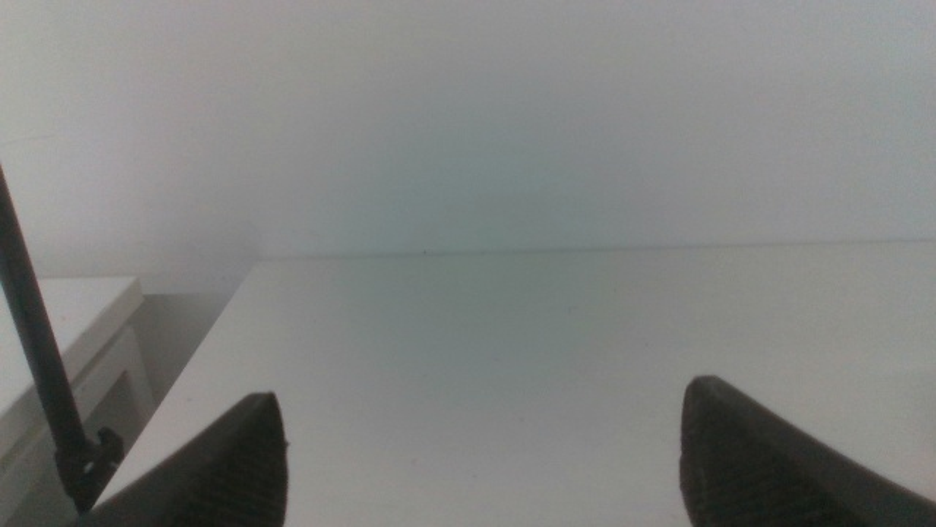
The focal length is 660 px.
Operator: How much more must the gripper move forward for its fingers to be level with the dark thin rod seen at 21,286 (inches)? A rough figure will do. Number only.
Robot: 11
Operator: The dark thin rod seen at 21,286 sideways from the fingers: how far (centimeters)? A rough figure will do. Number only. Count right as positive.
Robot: -29
